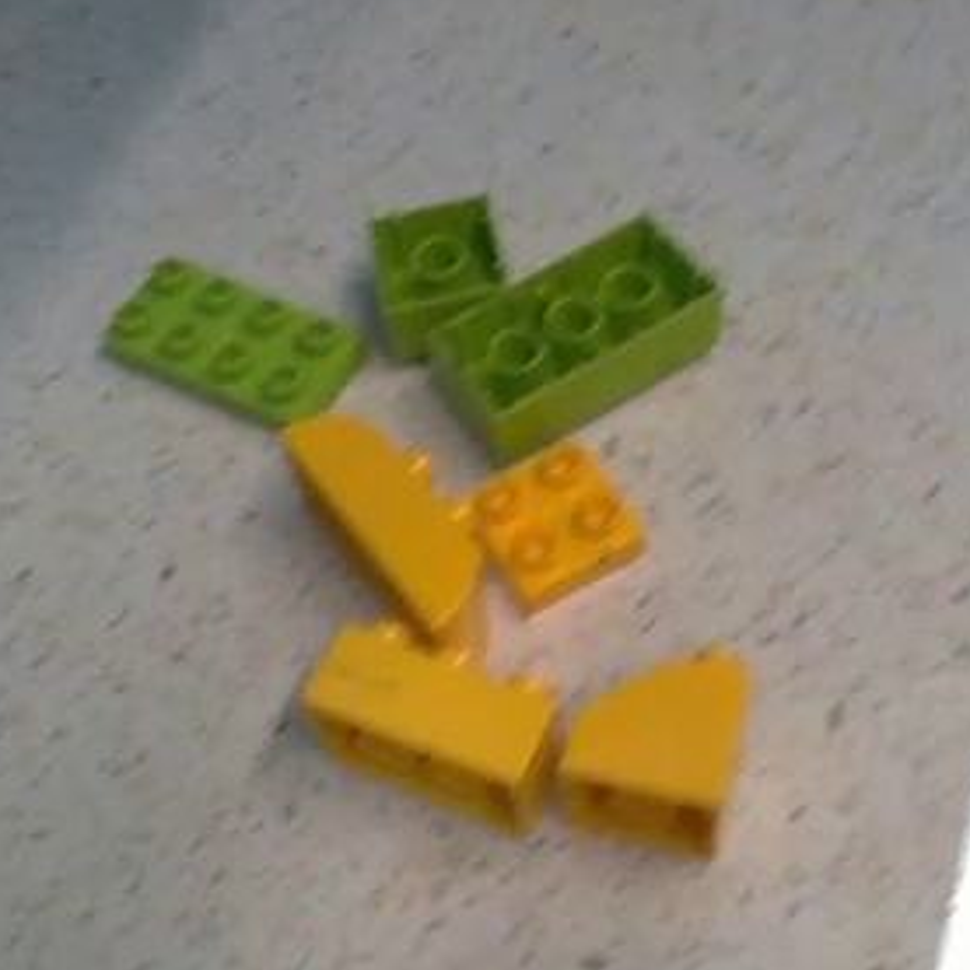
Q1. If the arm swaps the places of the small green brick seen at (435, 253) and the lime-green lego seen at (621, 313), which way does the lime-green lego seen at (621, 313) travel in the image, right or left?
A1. Left

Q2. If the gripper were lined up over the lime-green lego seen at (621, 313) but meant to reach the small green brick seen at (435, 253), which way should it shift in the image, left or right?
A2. Left

